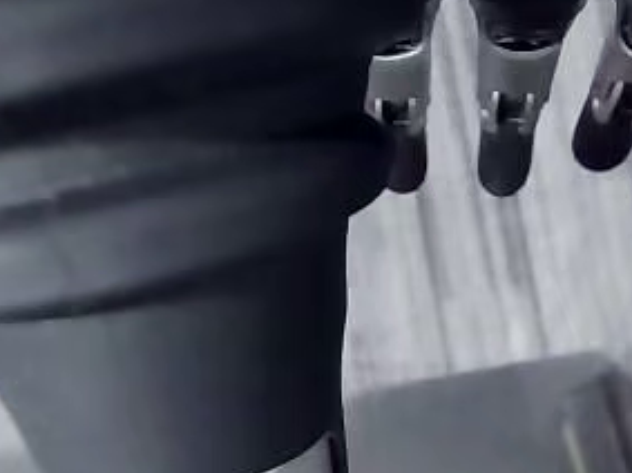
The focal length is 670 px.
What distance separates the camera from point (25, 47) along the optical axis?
2.04 inches

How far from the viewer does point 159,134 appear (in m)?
0.057

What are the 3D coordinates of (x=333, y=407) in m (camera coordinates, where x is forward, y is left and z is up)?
(0.074, -0.002, -0.019)

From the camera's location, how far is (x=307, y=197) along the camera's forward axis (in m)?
0.063

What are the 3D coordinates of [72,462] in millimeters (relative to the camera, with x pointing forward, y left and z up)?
(63, 22, -21)

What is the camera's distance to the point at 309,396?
0.068 metres

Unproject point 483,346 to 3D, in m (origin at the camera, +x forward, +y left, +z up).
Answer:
(0.622, -0.159, -0.105)

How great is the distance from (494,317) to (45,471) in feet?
1.936

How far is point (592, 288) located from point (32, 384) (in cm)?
57.5

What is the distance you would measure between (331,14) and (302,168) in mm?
14

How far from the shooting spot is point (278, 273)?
62 mm

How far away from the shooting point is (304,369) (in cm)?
6.7

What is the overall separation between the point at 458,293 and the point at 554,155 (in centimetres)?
15.5

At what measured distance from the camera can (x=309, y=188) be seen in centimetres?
6.4

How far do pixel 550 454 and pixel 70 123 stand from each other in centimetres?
41.8

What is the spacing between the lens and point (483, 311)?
62.7cm

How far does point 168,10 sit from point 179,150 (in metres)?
0.010

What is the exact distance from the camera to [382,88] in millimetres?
149
